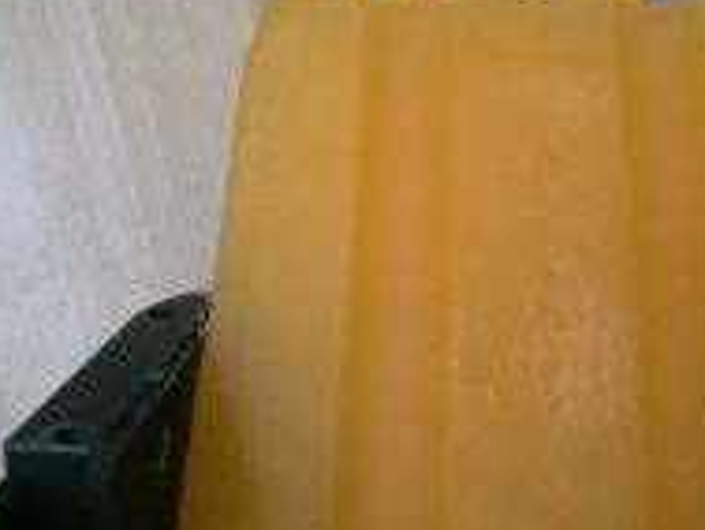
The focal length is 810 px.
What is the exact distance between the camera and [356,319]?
8.0cm

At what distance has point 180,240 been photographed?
8.04 inches

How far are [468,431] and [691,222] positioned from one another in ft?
0.103

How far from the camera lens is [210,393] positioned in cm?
8.1

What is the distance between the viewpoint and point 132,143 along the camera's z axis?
21.0cm

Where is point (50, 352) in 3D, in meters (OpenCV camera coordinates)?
(-0.070, 0.021, 0.198)

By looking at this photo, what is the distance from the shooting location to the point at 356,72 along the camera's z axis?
0.294ft

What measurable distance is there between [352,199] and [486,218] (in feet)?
0.046

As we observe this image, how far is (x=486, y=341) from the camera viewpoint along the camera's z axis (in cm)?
7.7

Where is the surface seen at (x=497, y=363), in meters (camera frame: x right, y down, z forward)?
(0.014, 0.009, 0.077)

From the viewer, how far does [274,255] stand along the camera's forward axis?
0.083 m

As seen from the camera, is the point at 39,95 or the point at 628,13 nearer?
the point at 628,13

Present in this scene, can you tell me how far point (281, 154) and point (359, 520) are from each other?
0.038 m

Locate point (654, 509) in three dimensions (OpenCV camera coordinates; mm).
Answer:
(28, 22, 71)

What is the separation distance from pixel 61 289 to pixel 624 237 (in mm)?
156

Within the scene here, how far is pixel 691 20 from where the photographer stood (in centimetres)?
8.9

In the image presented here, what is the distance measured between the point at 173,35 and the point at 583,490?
0.179 metres

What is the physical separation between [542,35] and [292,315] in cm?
4.1

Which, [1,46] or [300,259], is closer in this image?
[300,259]

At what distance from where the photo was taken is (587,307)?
0.254ft

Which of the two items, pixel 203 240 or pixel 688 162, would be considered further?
pixel 203 240
